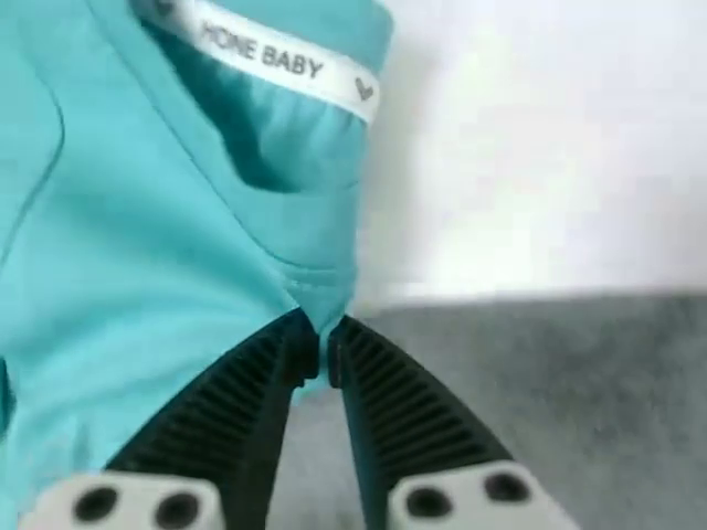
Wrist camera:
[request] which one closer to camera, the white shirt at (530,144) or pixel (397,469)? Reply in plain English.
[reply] Comparing the white shirt at (530,144) and pixel (397,469), the smaller distance from the camera belongs to pixel (397,469).
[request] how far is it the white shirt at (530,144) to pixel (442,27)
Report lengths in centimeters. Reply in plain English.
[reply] The real-world distance between the white shirt at (530,144) and pixel (442,27) is approximately 4.6 centimeters.
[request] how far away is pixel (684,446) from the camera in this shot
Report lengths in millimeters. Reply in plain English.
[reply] Pixel (684,446) has a depth from the camera of 215 millimeters.
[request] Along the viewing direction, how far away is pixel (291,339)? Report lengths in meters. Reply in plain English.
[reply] Along the camera's viewing axis, pixel (291,339) is 0.123 meters out.
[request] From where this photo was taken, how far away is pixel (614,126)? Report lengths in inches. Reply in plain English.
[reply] The estimated depth of pixel (614,126) from the camera is 6.2 inches.
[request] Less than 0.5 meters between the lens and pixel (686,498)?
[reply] yep
